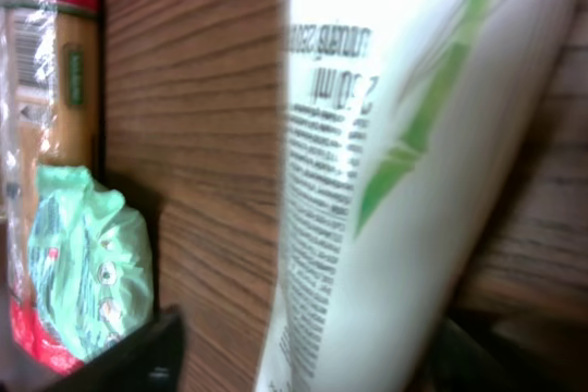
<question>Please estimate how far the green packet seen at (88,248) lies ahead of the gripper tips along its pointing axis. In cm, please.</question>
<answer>7.7 cm</answer>
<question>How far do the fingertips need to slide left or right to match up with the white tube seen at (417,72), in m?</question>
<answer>right by 0.021 m</answer>
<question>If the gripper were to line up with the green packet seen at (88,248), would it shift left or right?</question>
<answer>left</answer>
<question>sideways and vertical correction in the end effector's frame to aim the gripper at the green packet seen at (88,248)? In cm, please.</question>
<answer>left by 11.0 cm / down by 2.7 cm</answer>
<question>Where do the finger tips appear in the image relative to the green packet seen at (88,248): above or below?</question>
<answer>below</answer>
